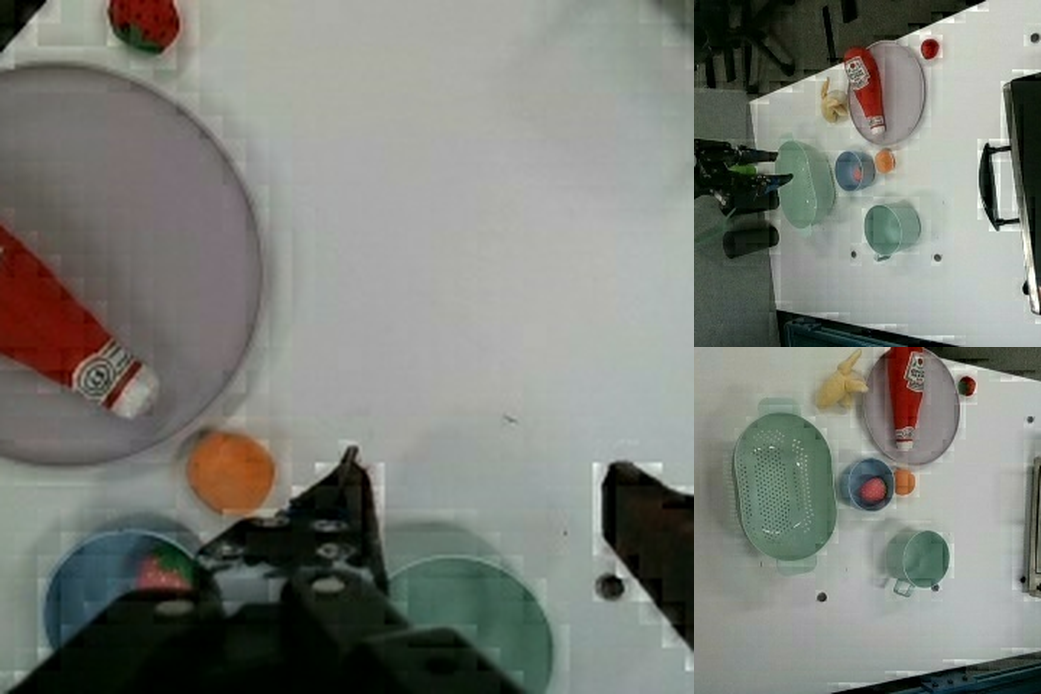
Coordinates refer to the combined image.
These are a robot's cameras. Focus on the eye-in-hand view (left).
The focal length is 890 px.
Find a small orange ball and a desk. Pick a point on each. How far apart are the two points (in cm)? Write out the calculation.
Small orange ball: pixel (229, 470), depth ≈ 55.3 cm
Desk: pixel (499, 290), depth ≈ 57.7 cm
Difference in the image plane ≈ 20.5 cm
Depth difference = 57.7 − 55.3 = 2.4 cm
Distance = √(difference in the image plane² + depth difference²) = √(20.5² + 2.4²) = 20.6 cm
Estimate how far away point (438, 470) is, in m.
0.574
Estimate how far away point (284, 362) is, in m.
0.571
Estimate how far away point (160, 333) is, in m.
0.559
